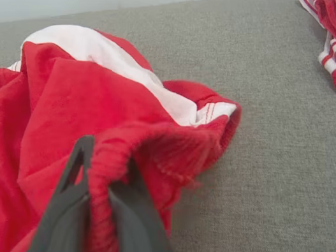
Can you tell how far the garment @ [62, 93] is from the camera? A rough figure will do.
=> About 201 mm.
Along the viewing direction, how far away is the surface at [307, 19]? A rough figure will do.
=> About 334 mm.
distance from the garment @ [62, 93] to the surface at [131, 95]? A rough figure will do.
=> About 47 mm.
I'm trying to figure out if the surface at [298, 77] or the surface at [72, 11] is closer to the camera. Which?
=> The surface at [298, 77].
From the camera, how far is the surface at [66, 96]? A rough figure will do.
=> About 201 mm.
What's the depth to the surface at [330, 166]? A rough figure will do.
=> About 220 mm.
